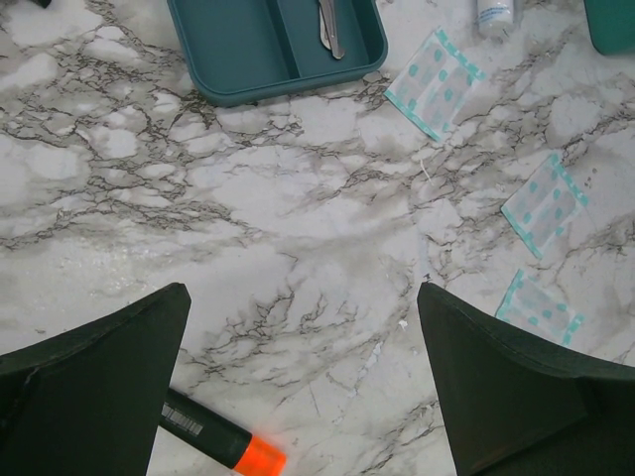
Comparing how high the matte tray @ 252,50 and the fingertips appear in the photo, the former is higher.
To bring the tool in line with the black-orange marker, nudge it left.
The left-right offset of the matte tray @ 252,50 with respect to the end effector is 5 centimeters to the left.
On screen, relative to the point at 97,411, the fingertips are higher.
